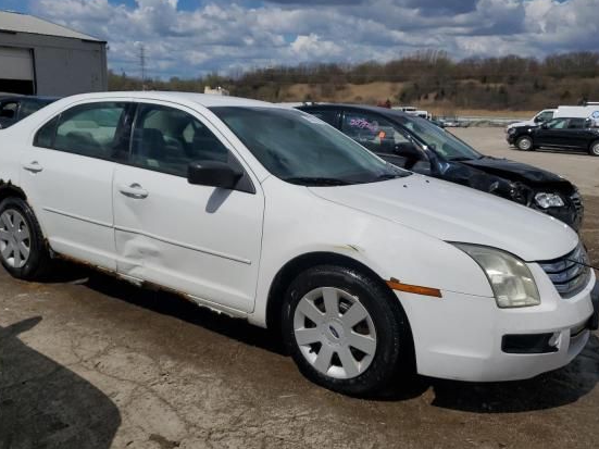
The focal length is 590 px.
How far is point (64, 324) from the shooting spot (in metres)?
4.02

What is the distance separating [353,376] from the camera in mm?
3118

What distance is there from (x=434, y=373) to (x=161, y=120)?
2.40 meters

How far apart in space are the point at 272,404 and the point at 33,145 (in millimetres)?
2882

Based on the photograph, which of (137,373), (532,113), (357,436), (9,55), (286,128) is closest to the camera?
(357,436)

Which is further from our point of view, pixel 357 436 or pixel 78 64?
pixel 78 64

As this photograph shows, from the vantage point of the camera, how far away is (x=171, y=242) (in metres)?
3.66

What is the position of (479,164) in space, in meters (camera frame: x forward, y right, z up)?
(6.48, 1.97, 0.65)

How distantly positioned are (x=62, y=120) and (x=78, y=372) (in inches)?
82.0

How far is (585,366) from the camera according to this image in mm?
3762

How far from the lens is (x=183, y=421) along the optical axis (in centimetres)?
290

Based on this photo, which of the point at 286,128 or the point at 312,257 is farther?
the point at 286,128

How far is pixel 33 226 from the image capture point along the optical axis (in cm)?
448

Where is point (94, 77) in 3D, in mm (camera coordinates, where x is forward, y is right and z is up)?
(31149, -10982, 7842)

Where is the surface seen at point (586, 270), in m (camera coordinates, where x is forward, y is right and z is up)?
(3.35, 1.62, -0.26)

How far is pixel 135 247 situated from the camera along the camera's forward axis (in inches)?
153

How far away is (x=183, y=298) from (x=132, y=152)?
3.46 ft

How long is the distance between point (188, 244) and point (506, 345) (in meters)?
1.88

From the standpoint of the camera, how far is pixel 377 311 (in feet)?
9.68

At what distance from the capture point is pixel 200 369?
137 inches

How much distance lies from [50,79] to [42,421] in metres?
29.6

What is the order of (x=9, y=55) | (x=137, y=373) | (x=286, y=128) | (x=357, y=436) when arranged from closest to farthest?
(x=357, y=436), (x=137, y=373), (x=286, y=128), (x=9, y=55)

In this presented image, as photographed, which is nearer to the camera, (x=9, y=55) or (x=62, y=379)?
(x=62, y=379)
